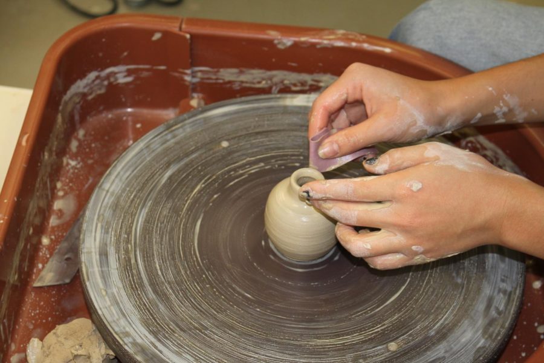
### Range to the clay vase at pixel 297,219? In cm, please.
67.9

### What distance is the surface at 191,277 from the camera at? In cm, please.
69.2

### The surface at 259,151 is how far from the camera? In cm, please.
78.7

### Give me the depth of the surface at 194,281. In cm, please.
69.0

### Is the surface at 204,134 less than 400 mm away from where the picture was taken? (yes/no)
no

